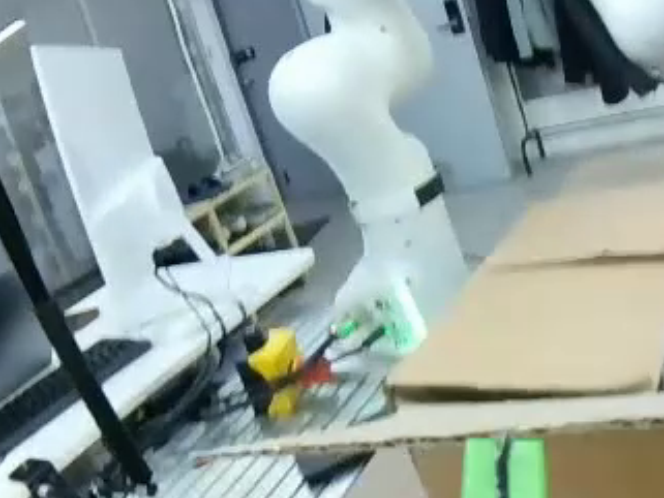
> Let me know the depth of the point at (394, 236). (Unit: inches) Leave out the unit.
34.2
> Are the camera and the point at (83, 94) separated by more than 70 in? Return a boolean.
False
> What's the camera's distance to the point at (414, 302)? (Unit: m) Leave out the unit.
0.878
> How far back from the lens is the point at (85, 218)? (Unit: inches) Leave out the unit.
36.9
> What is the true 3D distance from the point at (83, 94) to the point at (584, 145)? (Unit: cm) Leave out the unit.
348.9
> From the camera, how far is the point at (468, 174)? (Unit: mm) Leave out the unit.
4118
